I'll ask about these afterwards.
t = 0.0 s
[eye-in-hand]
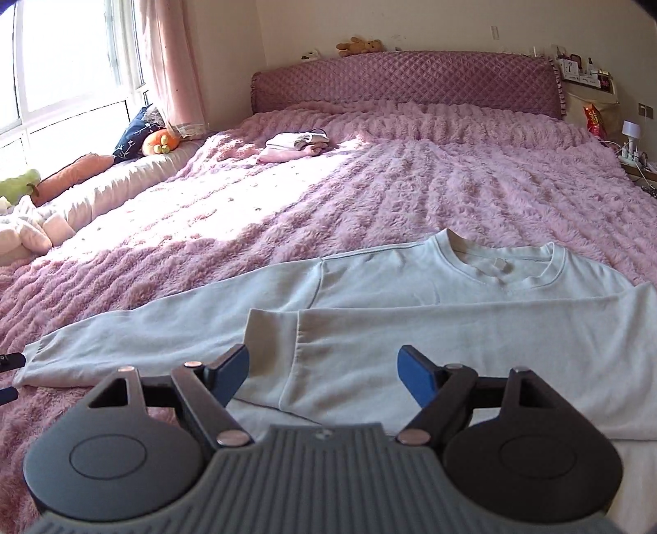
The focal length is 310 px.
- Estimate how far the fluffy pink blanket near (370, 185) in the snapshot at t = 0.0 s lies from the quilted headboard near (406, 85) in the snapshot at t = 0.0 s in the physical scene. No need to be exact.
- About 124 centimeters apart.
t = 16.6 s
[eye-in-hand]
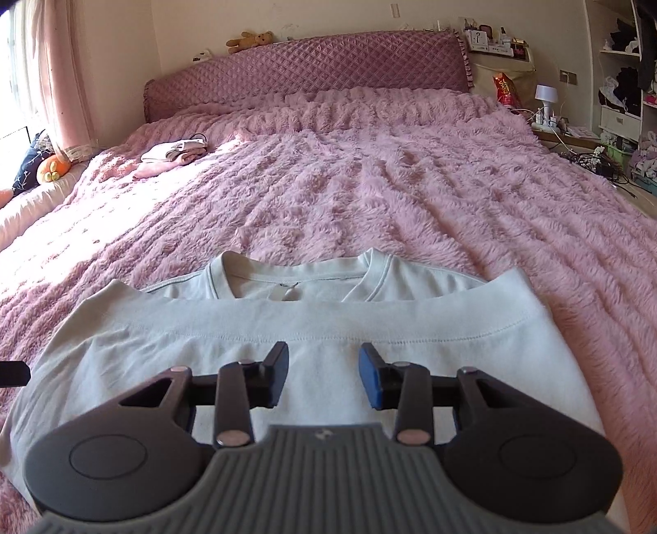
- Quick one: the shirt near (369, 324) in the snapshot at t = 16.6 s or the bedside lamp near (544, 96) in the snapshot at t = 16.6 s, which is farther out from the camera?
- The farther one is the bedside lamp.
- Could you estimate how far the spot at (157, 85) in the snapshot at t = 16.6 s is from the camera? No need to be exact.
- About 154 centimeters.
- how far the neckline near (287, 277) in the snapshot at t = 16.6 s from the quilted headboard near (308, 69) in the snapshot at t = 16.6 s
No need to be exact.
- I get 159 centimeters.
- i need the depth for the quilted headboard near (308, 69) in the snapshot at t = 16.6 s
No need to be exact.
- Depth: 142 centimeters.
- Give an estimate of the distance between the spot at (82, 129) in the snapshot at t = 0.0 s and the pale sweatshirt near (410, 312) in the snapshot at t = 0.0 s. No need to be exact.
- Around 218 centimeters.
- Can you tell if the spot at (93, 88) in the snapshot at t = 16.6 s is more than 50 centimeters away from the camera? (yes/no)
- yes
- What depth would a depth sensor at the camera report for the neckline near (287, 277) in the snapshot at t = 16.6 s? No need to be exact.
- I'd say 32 centimeters.
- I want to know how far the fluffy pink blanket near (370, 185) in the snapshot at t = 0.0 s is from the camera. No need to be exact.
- The fluffy pink blanket near (370, 185) in the snapshot at t = 0.0 s sits about 73 centimeters away.
